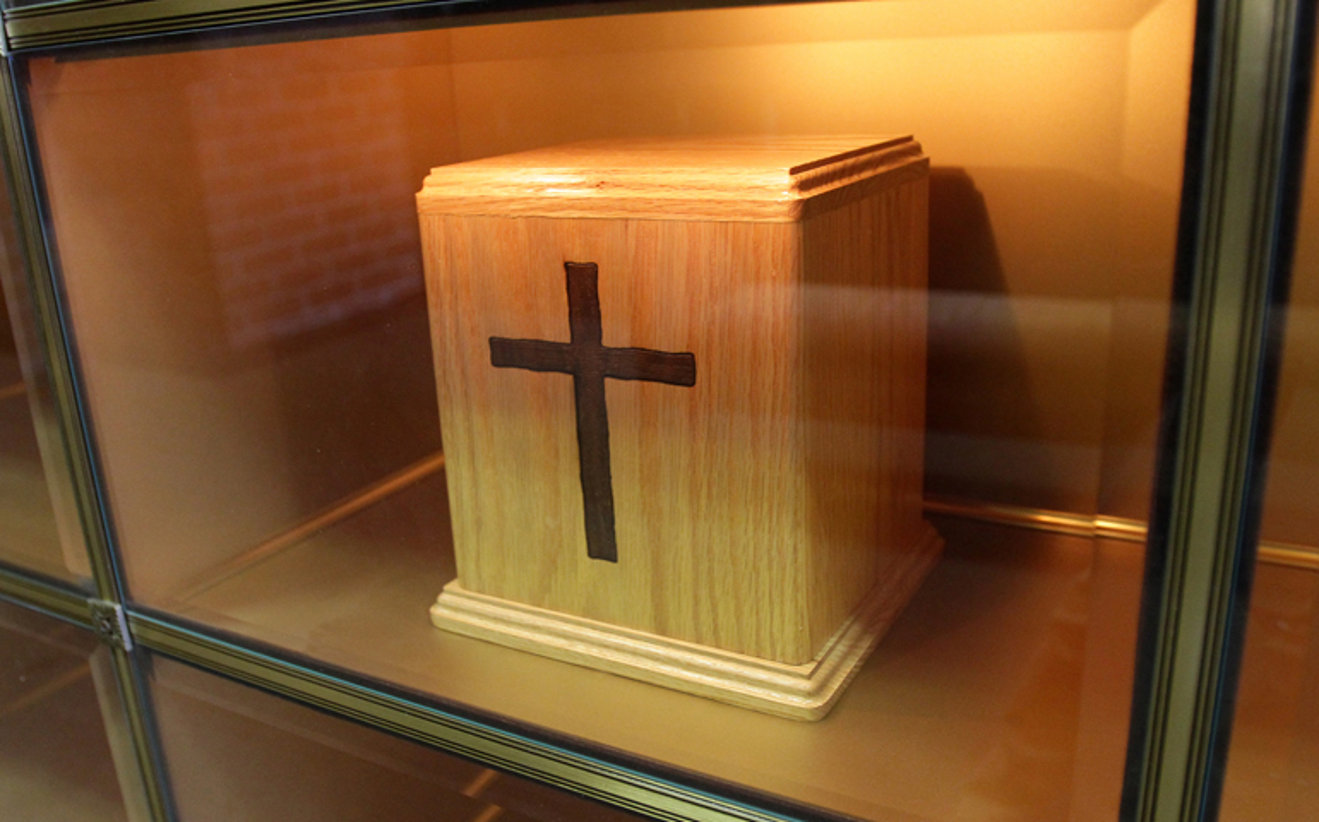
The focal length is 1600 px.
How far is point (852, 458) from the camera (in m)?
0.697
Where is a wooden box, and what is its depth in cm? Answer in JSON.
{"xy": [686, 405], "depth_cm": 67.9}
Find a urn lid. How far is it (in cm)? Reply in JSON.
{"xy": [670, 177], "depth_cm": 65.5}
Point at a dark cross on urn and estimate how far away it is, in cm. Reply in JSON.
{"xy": [593, 393], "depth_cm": 69.9}
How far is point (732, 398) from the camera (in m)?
0.666
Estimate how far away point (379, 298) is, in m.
0.775
